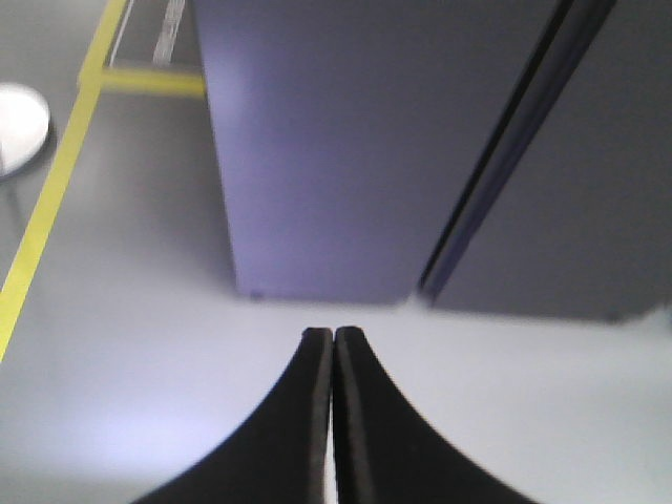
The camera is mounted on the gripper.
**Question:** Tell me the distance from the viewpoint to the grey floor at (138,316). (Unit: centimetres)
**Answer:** around 113.4 cm

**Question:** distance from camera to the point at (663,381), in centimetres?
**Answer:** around 114.5 cm

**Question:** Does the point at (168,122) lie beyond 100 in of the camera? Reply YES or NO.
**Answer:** NO

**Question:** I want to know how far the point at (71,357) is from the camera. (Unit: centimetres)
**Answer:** around 108.3 cm

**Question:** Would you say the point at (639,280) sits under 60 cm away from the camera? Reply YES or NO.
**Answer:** NO

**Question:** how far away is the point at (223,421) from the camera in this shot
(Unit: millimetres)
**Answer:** around 1030 mm

